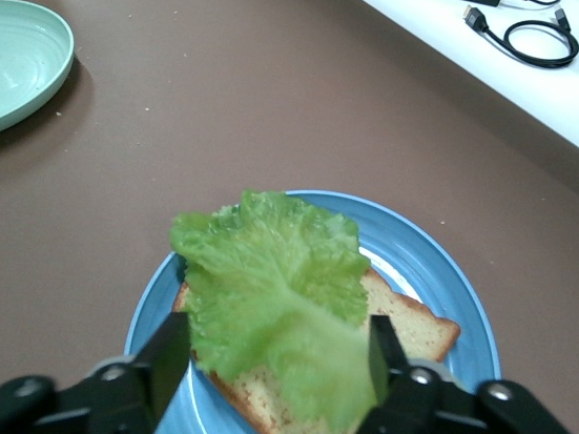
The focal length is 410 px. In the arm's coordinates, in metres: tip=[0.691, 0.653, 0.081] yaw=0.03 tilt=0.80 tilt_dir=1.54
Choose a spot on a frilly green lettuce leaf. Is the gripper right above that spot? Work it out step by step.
Frilly green lettuce leaf: pixel (268, 283)
Where the gripper would land: (280, 355)
Offset right in the image ≈ -0.007 m
Offset up in the image ≈ 0.034 m
Image right, in the arm's axes = (cos(yaw), sin(yaw)) = (cos(0.03), sin(0.03)) = (1.000, 0.030)
Image up, in the arm's axes = (-sin(yaw), cos(yaw)) = (-0.030, 1.000)
Move = offset right × image right + offset up × image up = -0.007 × (1.000, 0.030) + 0.034 × (-0.030, 1.000) = (-0.008, 0.034) m
Goal = tip + move = (0.691, 0.653) + (-0.008, 0.034) = (0.683, 0.687) m
Length of the move = √((-0.008)² + 0.034²) = 0.035 m
Lined up (within 0.02 m)? 0.035 ≥ 0.02, so no
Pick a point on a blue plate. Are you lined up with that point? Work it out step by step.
Blue plate: pixel (464, 293)
Where the gripper would land: (280, 355)
Offset right in the image ≈ 0.107 m
Offset up in the image ≈ 0.042 m
Image right, in the arm's axes = (cos(yaw), sin(yaw)) = (cos(0.03), sin(0.03)) = (1.000, 0.030)
Image up, in the arm's axes = (-sin(yaw), cos(yaw)) = (-0.030, 1.000)
Move = offset right × image right + offset up × image up = 0.107 × (1.000, 0.030) + 0.042 × (-0.030, 1.000) = (0.106, 0.045) m
Goal = tip + move = (0.691, 0.653) + (0.106, 0.045) = (0.797, 0.698) m
Length of the move = √(0.106² + 0.045²) = 0.115 m
Lined up (within 0.02 m)? 0.115 ≥ 0.02, so no
